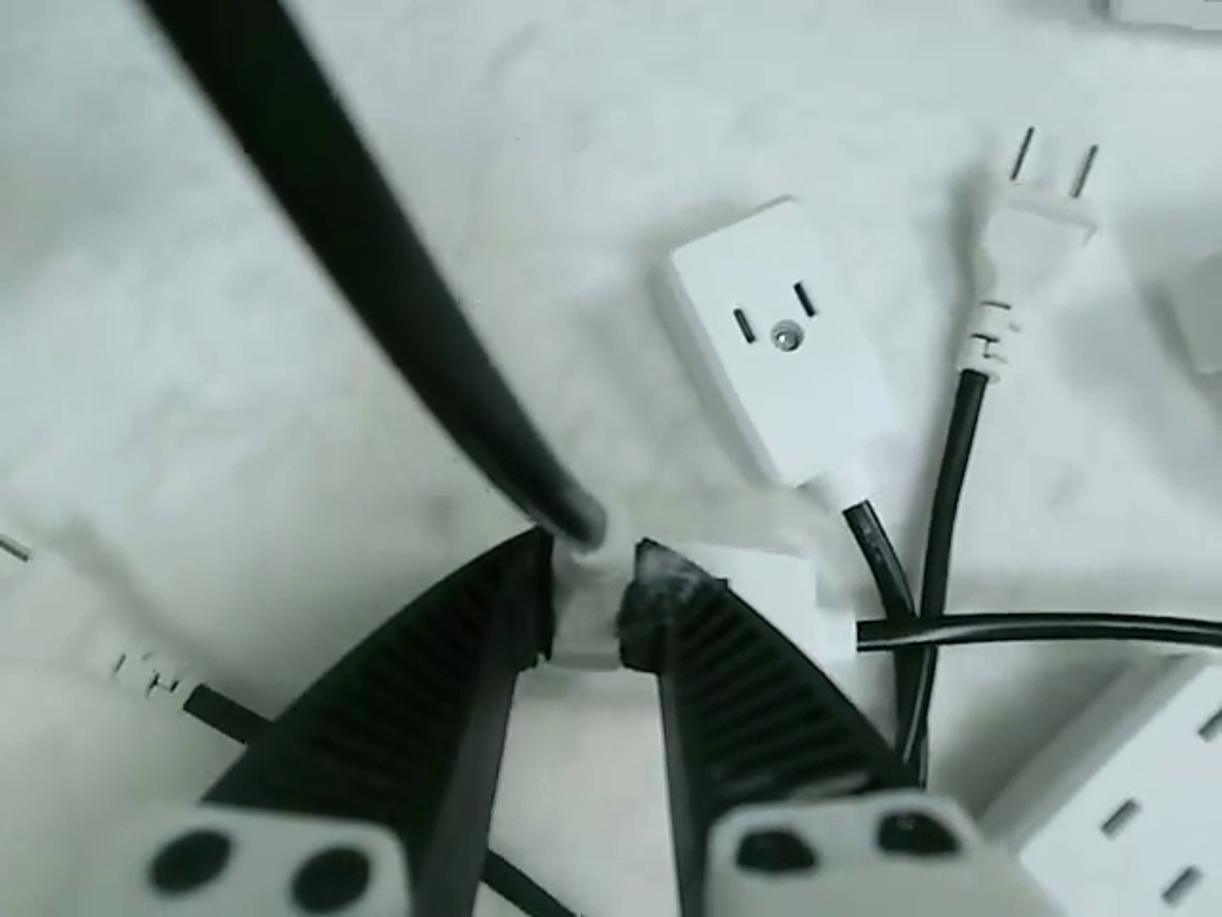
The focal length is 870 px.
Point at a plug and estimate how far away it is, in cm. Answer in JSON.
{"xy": [783, 363], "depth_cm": 16.0}
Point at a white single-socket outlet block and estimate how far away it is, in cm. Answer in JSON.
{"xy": [1114, 816], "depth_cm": 13.5}
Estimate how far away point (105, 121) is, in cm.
21.2
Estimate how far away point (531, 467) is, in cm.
9.3
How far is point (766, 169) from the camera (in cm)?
20.0
